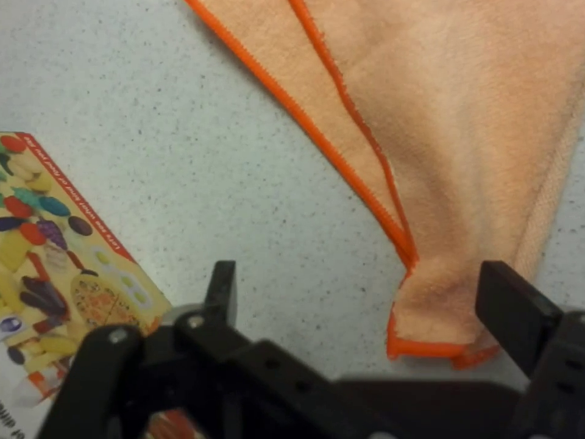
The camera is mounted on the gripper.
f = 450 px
Query: Which of these is closer to the viewer: the spot at [304, 227] or the spot at [491, 30]?
Result: The spot at [491, 30]
Query: What is the direct line distance between the spot at [304, 227] and the spot at [517, 227]?
Result: About 10.2 cm
Query: Need depth of the spot at [193, 69] from the camera.
Result: About 25.3 cm
Query: I want to know how far the spot at [411, 302] is from the camera.
Result: About 20.8 cm
Query: At what distance from the camera does the spot at [311, 292] appear?
Result: About 25.0 cm
Query: Is the spot at [517, 227] at a shallower depth than the spot at [323, 415]?
Result: No
